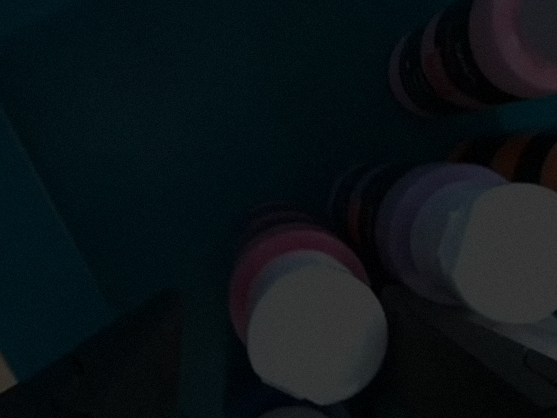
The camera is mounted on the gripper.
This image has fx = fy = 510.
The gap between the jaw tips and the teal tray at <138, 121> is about 4 inches.
